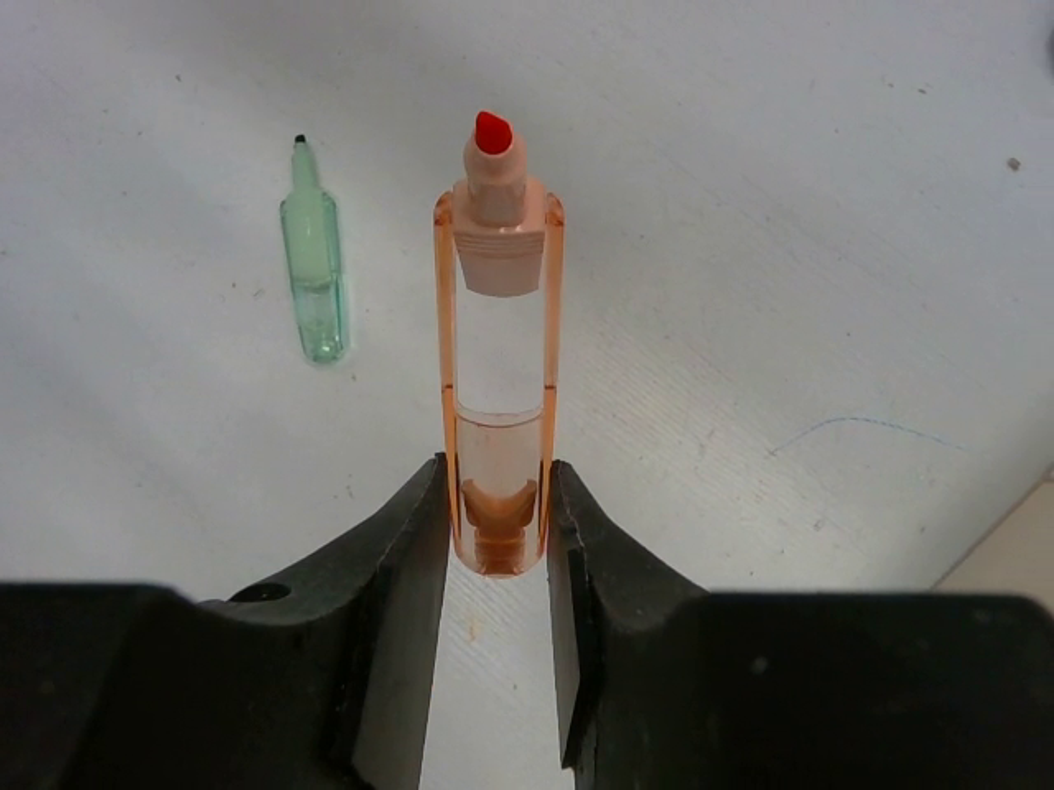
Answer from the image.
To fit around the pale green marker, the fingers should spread 2.5 cm.
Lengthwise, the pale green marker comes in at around 11.8 cm.
